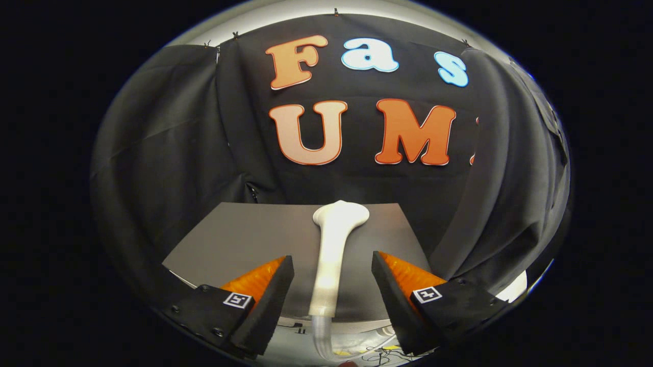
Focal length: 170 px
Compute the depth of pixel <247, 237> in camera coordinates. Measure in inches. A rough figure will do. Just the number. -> 13
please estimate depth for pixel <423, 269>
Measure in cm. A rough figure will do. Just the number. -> 22
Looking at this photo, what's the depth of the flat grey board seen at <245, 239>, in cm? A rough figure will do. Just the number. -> 32
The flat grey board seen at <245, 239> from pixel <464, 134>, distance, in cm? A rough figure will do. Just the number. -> 93
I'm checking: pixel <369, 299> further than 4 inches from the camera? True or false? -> true
